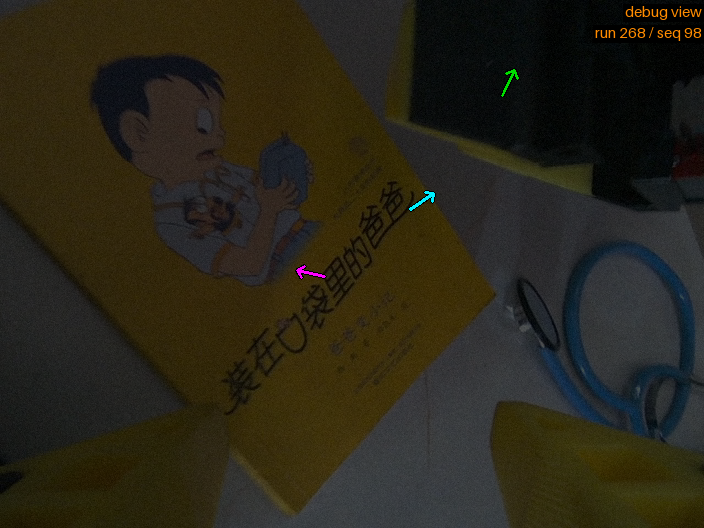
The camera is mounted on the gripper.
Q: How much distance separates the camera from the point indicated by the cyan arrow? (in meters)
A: 0.244 metres
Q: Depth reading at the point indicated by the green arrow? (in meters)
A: 0.099 metres
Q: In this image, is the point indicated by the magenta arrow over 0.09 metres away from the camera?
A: Yes
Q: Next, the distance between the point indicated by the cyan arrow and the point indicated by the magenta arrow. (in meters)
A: 0.098 metres
